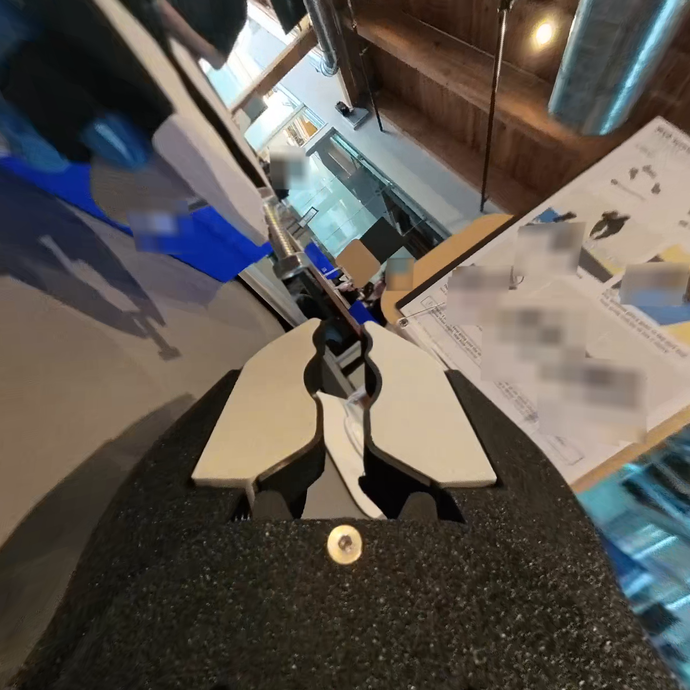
the camera and the bolt near column 280, row 238 less than 10 in apart?
A. Yes B. No
Answer: A
Camera distance of the spot at column 316, row 265?
A. 131.2 in B. 91.4 in
Answer: B
which one closer to camera, the spot at column 245, row 156 or the spot at column 219, row 170?
A. the spot at column 245, row 156 B. the spot at column 219, row 170
Answer: B
what is distance of the spot at column 196, row 350 to the camera
A. 2.4 in B. 6.1 in C. 9.6 in D. 3.8 in
Answer: C
Tell me the distance from the viewpoint to the spot at column 511, row 45.
A. 107.5 in B. 159.3 in C. 72.5 in
Answer: A
Give me the depth of the spot at column 244, row 392.
A. 6.0 in B. 3.4 in C. 1.9 in D. 10.8 in
Answer: B
Less than 310 in from the camera: is that where the spot at column 451, row 130 is?
A. Yes B. No
Answer: A
